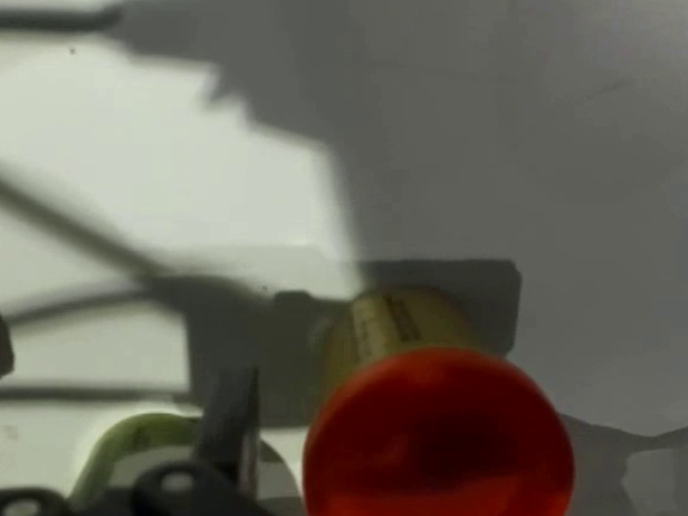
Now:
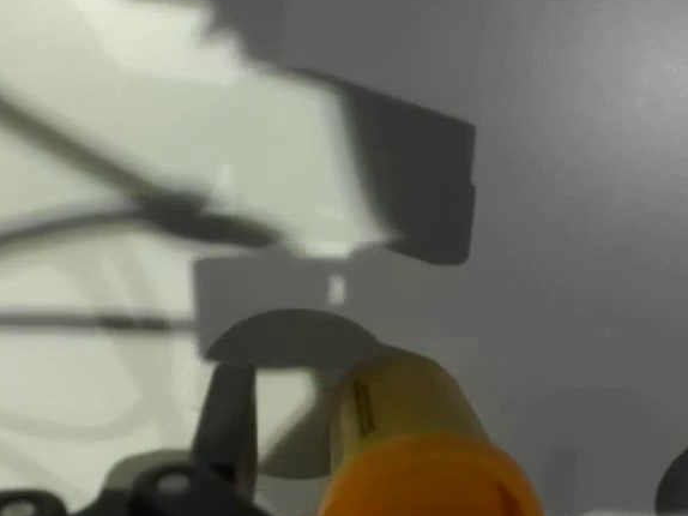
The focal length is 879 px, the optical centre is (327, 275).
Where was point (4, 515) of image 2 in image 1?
on the gripper
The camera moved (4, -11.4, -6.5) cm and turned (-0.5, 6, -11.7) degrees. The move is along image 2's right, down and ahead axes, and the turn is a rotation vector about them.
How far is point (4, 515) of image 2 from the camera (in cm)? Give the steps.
In image 1: it moves with the camera, so can't triangulate
Estimated depth ≈ 10.5 cm
